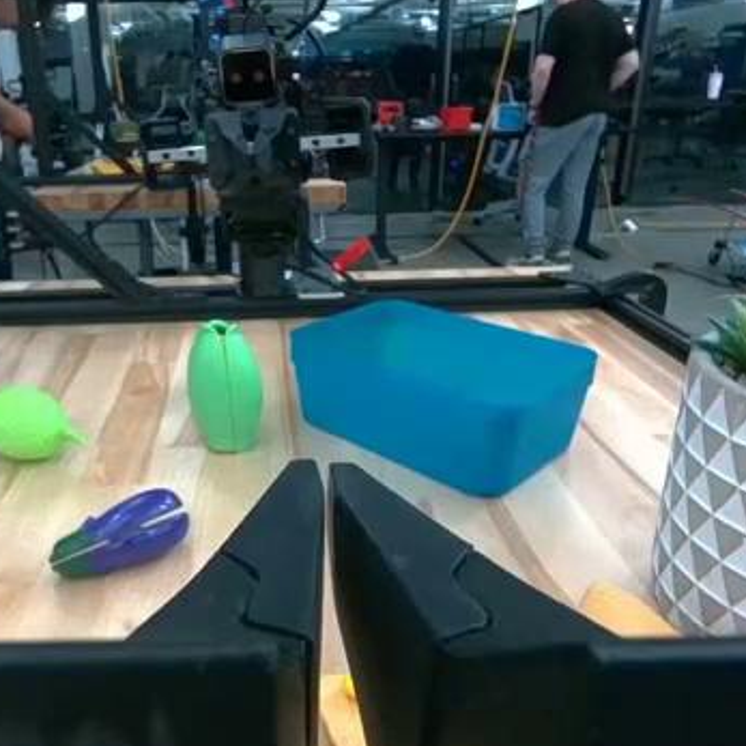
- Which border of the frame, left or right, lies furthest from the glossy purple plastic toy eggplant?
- right
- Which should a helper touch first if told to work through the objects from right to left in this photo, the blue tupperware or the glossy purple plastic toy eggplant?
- the blue tupperware
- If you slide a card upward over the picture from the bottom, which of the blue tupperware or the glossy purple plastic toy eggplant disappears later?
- the blue tupperware
